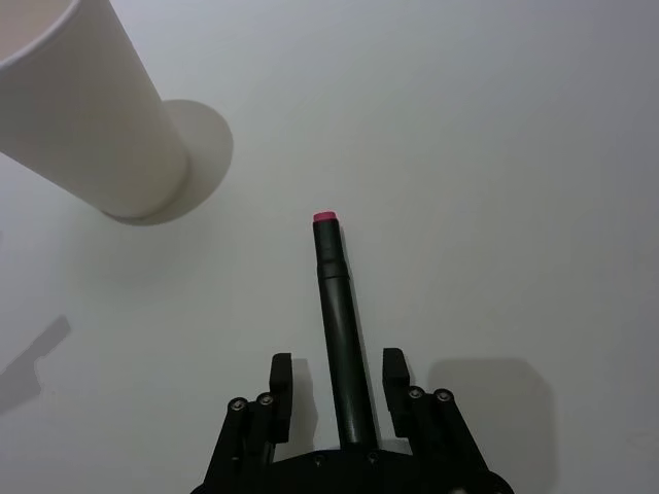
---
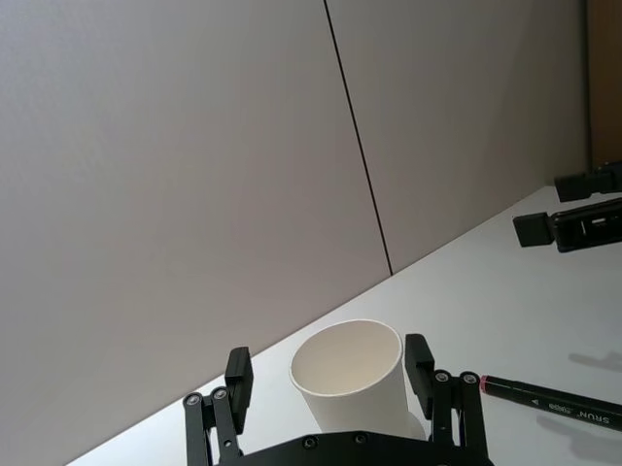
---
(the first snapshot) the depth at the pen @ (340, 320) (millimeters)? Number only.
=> 188
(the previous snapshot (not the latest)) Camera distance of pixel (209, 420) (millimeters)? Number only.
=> 192
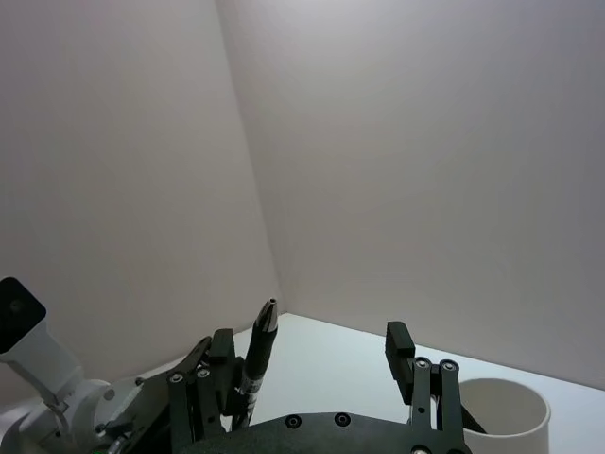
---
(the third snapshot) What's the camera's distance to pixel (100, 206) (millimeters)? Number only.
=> 728
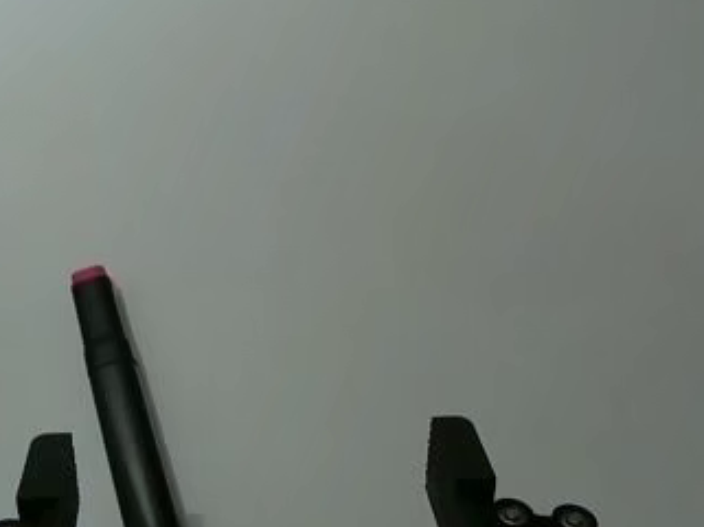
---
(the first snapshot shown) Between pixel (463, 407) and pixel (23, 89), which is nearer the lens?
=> pixel (23, 89)
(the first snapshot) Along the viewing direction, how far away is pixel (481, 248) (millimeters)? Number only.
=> 216
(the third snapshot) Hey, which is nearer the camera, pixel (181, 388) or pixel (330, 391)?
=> pixel (181, 388)
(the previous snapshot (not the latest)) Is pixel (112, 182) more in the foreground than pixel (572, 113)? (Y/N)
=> N
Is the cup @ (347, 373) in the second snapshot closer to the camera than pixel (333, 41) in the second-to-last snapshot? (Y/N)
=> Y
